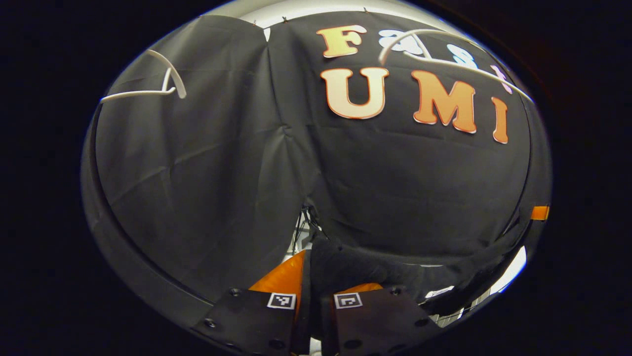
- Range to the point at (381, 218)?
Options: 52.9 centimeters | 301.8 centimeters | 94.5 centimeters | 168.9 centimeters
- 94.5 centimeters
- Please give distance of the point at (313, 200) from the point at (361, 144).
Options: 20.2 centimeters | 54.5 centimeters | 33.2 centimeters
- 54.5 centimeters
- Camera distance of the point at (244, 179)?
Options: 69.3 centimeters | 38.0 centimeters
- 69.3 centimeters
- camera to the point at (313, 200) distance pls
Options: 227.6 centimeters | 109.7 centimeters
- 109.7 centimeters
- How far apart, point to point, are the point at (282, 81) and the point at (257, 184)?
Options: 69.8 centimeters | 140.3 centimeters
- 69.8 centimeters
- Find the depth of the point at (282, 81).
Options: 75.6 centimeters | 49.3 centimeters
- 75.6 centimeters
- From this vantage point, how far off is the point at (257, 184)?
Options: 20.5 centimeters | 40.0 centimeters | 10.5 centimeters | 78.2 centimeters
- 78.2 centimeters
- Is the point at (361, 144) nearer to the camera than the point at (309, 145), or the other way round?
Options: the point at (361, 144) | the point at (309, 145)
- the point at (361, 144)
